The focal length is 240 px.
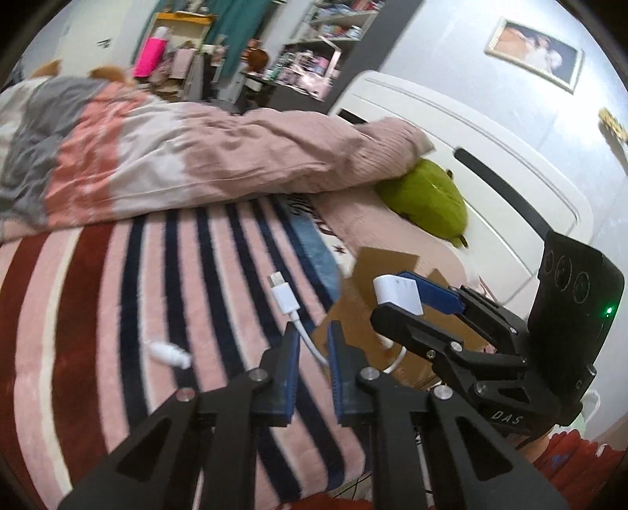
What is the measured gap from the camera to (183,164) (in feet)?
1.310

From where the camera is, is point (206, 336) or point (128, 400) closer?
point (128, 400)

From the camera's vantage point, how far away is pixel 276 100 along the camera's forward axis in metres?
1.176

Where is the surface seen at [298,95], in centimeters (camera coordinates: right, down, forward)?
(-8.5, -103.4, 119.3)

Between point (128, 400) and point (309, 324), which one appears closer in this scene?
point (128, 400)

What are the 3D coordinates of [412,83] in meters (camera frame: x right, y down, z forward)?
(0.499, -0.916, 0.874)

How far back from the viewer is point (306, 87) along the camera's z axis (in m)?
1.270

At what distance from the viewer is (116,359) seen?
20.4 cm

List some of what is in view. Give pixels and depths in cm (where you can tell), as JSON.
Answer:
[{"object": "cardboard box", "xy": [375, 272]}, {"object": "white headboard", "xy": [471, 157], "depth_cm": 70.1}, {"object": "white cable", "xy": [304, 334]}, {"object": "white adapter", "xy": [397, 295], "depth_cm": 13.3}, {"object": "striped blanket", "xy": [118, 314], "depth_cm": 24.4}]

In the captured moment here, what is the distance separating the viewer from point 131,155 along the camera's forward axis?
0.328 metres

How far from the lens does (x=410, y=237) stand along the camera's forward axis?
0.629 meters

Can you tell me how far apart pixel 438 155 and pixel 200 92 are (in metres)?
1.673

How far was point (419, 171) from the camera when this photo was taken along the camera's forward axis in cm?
68.8

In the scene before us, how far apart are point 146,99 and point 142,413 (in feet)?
2.315

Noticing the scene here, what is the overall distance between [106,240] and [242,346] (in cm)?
30.9

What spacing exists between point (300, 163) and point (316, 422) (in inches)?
19.82

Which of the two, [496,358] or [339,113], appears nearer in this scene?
[496,358]

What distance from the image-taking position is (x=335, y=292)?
48.1 centimetres
